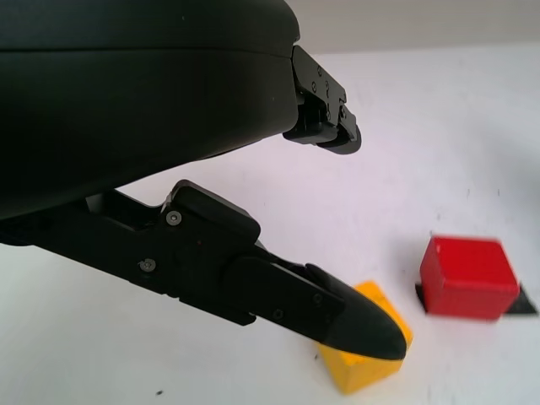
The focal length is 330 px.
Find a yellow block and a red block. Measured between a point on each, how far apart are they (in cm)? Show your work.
Yellow block: pixel (353, 371), depth ≈ 19.8 cm
Red block: pixel (469, 282), depth ≈ 21.8 cm
Gap across the image ≈ 9.6 cm
Depth gap = 21.8 − 19.8 = 2.0 cm
Total distance = √(gap across the image² + depth gap²) = √(9.6² + 2.0²) = 9.8 cm
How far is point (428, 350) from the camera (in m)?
0.234
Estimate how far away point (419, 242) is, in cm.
30.2
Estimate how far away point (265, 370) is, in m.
0.232
